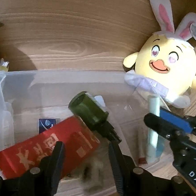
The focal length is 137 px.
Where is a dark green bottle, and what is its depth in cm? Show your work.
Position in the image: (88, 110)
Opposite edges: (74, 96), (121, 140)
Apparent size = sqrt((121 - 74)^2 + (140 - 96)^2) = 64 px
Actual size: about 9.6 cm
Depth = focal length * actual size / apparent size = 137 * 9.6 / 64 = 20.6 cm
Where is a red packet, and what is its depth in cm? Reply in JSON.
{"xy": [34, 151], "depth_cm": 12.7}
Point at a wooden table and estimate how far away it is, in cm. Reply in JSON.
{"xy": [79, 40], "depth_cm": 25.5}
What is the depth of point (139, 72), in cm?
29.3
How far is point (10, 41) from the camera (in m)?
0.196
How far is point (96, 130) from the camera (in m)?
0.199
